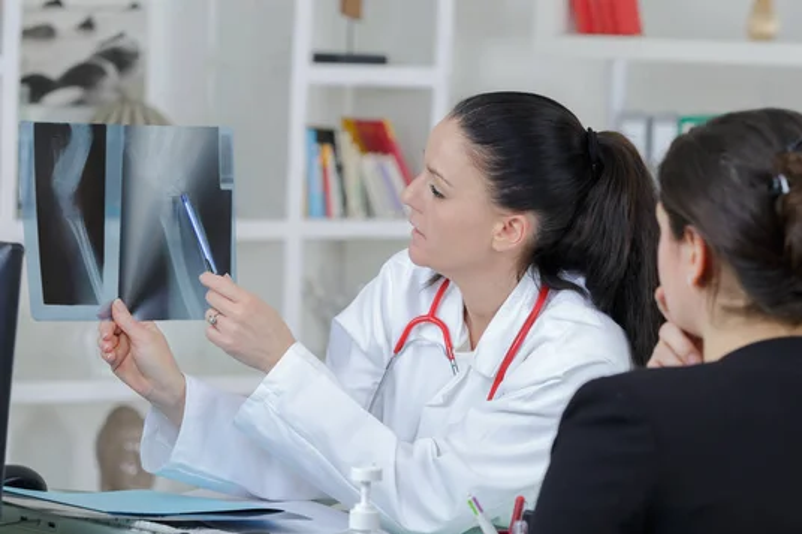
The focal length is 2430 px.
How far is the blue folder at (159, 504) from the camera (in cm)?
293.8
